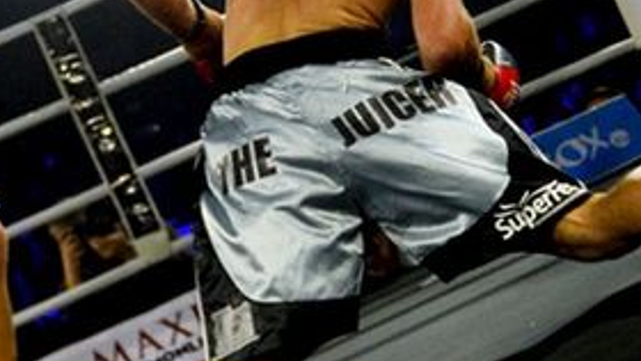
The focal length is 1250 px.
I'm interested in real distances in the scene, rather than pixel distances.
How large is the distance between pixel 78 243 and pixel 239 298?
243 centimetres

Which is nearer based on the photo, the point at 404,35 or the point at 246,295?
the point at 246,295

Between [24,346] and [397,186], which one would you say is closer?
[397,186]

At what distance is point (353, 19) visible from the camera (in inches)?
67.9

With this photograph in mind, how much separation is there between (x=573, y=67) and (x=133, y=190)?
4.04ft

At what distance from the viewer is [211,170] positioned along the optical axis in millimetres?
1689

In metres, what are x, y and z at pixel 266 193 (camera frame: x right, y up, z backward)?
(-0.07, -0.02, -1.61)

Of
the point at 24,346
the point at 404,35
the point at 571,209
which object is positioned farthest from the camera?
the point at 404,35

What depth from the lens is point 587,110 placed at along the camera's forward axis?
3.55 metres

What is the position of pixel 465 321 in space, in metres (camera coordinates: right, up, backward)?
(0.24, -0.23, -2.10)

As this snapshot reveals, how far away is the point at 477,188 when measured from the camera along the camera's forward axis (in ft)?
5.15

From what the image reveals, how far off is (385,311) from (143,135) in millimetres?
4112

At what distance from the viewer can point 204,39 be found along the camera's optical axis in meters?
1.99

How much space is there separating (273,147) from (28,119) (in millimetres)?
1739

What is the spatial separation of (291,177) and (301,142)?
0.05 m

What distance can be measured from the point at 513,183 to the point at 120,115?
546 centimetres

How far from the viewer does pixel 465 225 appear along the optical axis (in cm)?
159

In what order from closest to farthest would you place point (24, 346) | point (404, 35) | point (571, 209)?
point (571, 209) → point (24, 346) → point (404, 35)

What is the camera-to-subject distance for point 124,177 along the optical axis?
319 centimetres

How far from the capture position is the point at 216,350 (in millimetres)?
1614

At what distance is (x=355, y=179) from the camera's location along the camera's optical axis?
1.62 meters

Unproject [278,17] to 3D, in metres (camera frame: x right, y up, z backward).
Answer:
(-0.06, 0.23, -1.73)

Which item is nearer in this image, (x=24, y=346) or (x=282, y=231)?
(x=282, y=231)
